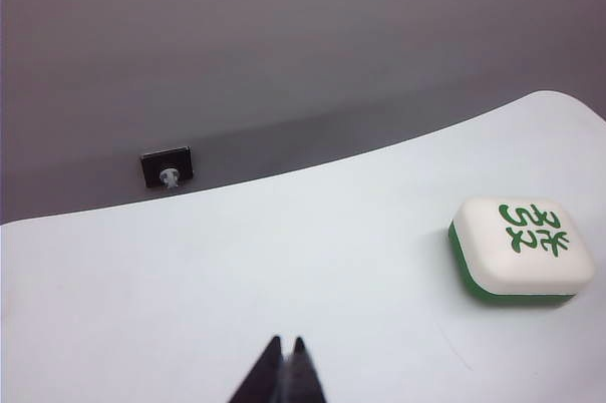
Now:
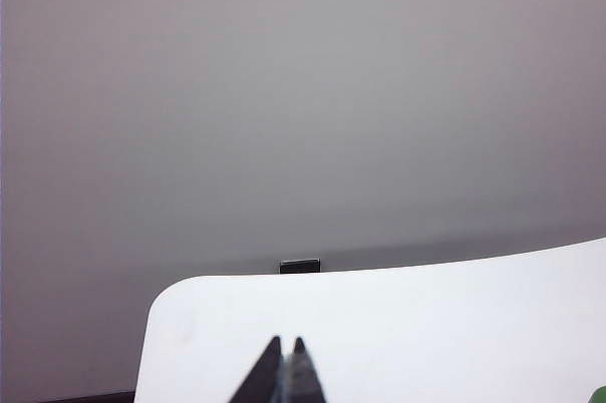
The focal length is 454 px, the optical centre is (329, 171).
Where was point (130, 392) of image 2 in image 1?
out of view
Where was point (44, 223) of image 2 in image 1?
out of view
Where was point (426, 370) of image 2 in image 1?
[318, 300]
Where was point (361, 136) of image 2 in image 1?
[219, 0]
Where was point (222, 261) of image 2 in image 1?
[63, 164]
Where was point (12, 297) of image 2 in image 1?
out of view
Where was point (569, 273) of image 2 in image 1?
[455, 159]
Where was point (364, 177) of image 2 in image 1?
[229, 52]
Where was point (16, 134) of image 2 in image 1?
out of view
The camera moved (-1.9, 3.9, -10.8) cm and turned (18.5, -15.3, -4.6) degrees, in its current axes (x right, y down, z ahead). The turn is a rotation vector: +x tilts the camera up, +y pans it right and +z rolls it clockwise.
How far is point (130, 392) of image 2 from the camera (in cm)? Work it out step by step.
In image 1: out of view, so can't triangulate
Depth by eye ≈ 110.4 cm
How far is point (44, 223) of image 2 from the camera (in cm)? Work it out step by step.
In image 1: out of view, so can't triangulate
Depth by eye ≈ 83.3 cm
